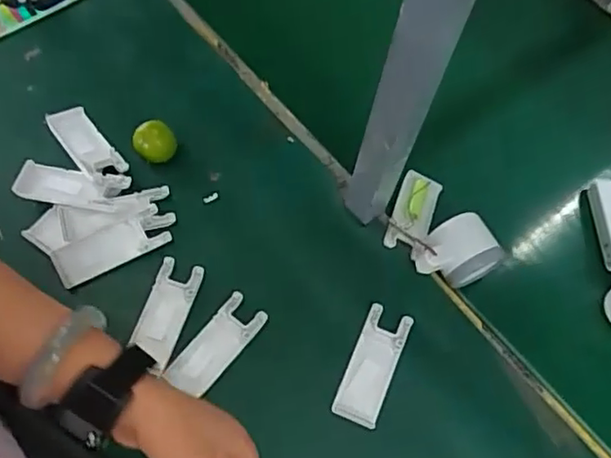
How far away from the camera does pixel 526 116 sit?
749 mm

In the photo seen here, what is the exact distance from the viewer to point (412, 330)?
550mm

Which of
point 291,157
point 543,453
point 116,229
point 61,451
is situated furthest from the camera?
point 291,157

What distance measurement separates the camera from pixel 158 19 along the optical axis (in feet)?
2.320

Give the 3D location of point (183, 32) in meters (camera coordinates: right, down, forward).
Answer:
(-0.142, -0.227, 0.702)

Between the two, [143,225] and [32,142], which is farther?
[32,142]

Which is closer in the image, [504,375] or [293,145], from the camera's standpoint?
[504,375]

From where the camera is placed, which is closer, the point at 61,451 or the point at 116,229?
the point at 61,451

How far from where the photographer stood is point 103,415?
37.2 centimetres

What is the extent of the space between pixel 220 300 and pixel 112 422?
0.191m

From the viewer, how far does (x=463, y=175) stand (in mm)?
836

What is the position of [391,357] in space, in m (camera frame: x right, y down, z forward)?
(0.076, 0.116, 0.539)

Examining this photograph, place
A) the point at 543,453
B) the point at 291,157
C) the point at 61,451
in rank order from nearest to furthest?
the point at 61,451 → the point at 543,453 → the point at 291,157

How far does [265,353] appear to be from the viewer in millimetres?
536

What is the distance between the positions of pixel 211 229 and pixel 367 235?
0.153 meters

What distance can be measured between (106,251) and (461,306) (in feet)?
1.122

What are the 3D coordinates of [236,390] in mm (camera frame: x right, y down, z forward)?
(-61, 141, 519)

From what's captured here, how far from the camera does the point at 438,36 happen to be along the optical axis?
14.97 inches

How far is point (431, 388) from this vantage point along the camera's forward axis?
0.532 m

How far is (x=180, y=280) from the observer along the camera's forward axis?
0.559 m

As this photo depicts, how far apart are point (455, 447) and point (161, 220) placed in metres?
0.338

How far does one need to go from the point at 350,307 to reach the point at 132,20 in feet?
1.399

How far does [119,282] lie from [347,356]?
225 millimetres
